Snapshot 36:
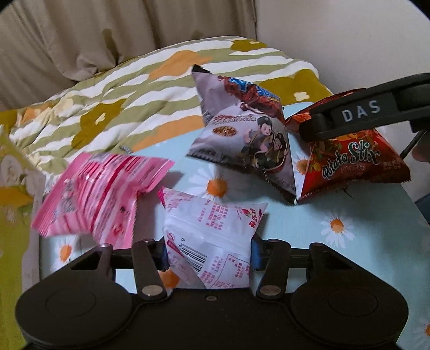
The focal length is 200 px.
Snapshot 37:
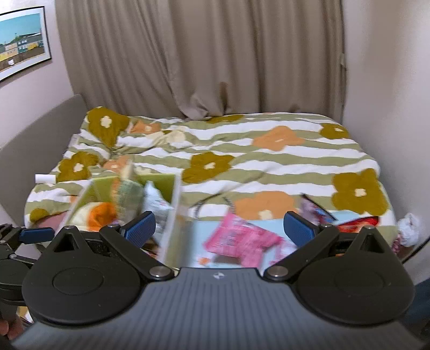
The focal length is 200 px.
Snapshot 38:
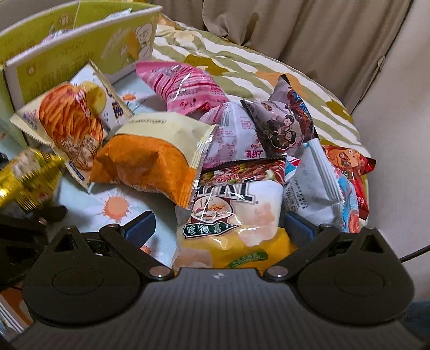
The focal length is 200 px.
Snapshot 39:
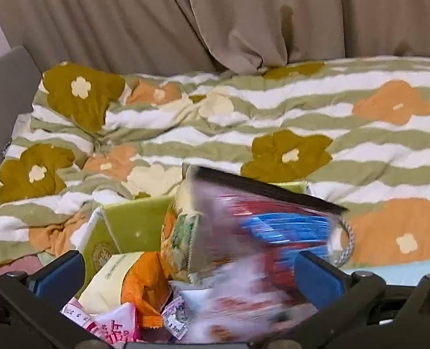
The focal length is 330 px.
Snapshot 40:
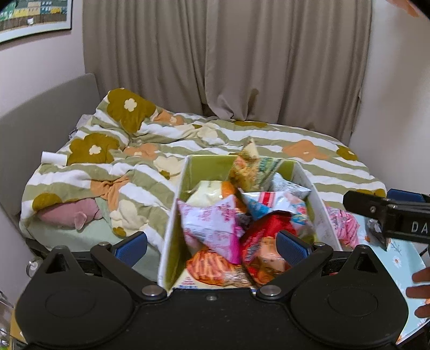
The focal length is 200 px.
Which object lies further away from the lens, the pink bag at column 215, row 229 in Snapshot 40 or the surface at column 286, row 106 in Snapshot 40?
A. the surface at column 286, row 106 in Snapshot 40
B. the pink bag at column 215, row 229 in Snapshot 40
A.
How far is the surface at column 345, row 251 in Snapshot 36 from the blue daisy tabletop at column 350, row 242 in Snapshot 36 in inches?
0.4 inches.
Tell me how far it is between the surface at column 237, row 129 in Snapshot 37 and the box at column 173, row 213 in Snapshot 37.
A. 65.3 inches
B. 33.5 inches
B.
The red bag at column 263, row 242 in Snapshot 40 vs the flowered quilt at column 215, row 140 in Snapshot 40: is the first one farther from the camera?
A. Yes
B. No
B.
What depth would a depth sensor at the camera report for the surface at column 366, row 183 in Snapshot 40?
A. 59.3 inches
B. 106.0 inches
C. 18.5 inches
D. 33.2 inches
D.
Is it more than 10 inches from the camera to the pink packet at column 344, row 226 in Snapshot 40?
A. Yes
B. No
A.
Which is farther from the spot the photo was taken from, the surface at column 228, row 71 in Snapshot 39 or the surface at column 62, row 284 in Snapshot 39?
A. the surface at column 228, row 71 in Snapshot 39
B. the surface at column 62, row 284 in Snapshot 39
A.
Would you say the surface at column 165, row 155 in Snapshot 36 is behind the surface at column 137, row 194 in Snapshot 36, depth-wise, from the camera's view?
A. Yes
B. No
A.
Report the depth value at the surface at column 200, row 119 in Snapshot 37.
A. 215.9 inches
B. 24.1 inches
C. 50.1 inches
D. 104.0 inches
C.
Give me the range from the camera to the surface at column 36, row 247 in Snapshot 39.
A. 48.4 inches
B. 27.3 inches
B.
